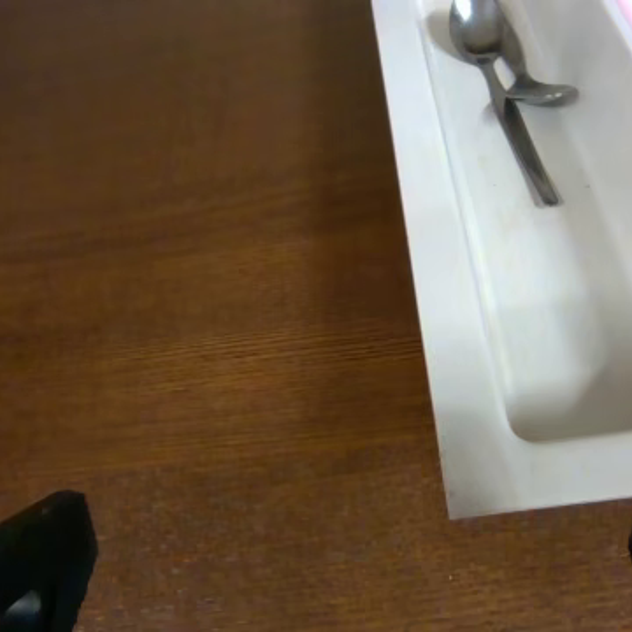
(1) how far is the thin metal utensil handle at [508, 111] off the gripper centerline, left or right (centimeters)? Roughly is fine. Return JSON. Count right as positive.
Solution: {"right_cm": 7}
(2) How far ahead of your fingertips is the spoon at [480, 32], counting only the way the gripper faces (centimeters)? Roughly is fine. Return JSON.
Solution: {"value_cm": 25}
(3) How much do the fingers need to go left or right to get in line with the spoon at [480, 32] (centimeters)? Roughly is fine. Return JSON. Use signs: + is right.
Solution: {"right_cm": 6}
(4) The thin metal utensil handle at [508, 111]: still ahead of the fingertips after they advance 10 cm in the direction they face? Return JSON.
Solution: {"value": true}
